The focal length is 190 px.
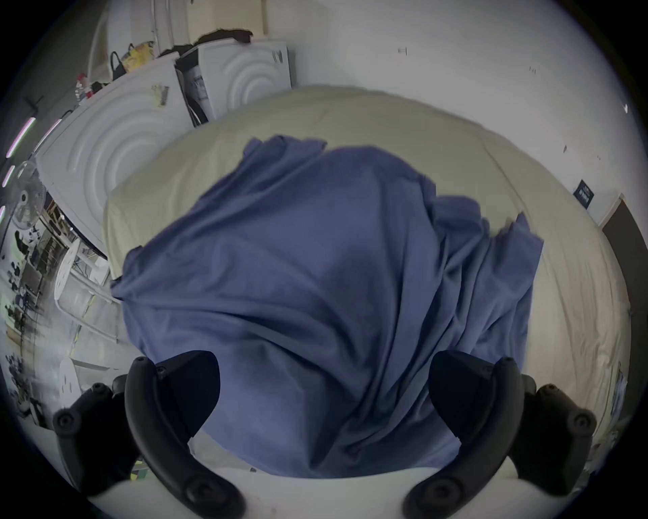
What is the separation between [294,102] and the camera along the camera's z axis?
1.077 feet

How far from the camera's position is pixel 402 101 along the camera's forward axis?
1.121 ft

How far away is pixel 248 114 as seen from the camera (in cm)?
31.2

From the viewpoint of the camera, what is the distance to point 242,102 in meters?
0.387

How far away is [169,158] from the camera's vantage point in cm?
28.2

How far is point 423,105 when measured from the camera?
13.46 inches

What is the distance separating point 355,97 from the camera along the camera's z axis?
0.338m

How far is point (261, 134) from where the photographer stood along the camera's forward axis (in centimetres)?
26.9
